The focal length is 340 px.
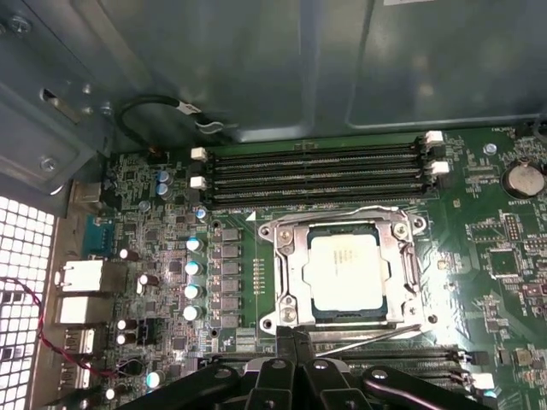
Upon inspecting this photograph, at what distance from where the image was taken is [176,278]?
0.212m

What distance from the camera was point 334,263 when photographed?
0.197m

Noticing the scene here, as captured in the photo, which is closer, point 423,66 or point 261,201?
point 423,66

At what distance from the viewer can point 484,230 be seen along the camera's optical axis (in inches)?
7.96

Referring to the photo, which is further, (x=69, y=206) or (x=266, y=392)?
(x=69, y=206)

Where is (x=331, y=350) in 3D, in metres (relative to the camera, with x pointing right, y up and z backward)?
(0.032, -0.080, -0.189)

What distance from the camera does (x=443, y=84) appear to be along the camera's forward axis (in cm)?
18.0

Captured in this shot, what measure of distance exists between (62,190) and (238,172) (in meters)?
0.105

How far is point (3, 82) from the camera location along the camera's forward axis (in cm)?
13.1

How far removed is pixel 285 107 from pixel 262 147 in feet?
0.128

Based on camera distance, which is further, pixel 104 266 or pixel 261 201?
pixel 261 201

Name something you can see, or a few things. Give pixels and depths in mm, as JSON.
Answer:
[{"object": "cpu cover", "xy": [291, 265], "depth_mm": 202}, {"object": "motherboard", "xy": [503, 282], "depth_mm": 193}, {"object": "thin silver locking lever", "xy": [368, 338], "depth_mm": 190}]

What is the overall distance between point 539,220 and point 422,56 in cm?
12.6

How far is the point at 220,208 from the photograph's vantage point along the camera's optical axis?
0.221 meters

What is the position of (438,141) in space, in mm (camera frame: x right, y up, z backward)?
(100, 41, -202)

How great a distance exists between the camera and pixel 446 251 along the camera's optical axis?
201 millimetres

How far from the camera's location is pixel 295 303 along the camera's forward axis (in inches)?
7.74

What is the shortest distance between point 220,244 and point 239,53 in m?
0.113
